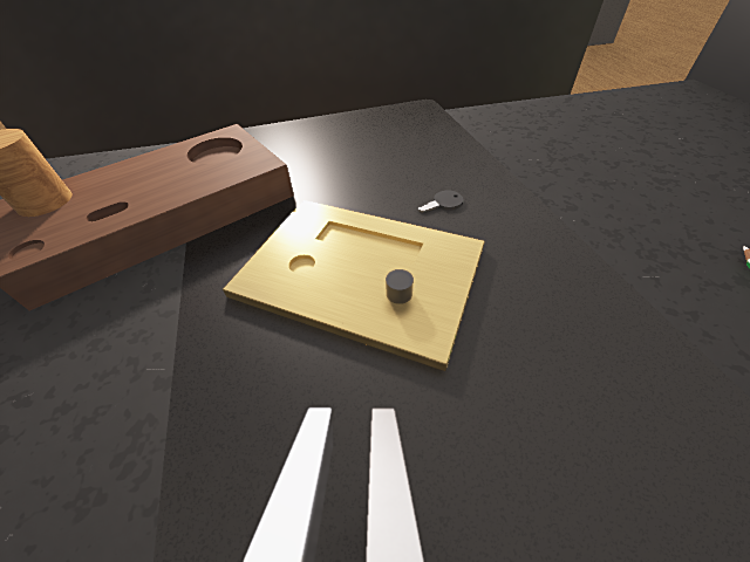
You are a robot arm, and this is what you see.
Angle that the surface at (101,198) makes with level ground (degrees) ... 0
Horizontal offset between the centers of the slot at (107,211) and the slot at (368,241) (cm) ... 19.9
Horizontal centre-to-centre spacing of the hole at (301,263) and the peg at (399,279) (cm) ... 7.6
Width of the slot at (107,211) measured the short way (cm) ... 1.5
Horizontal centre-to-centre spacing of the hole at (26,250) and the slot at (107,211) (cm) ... 5.5
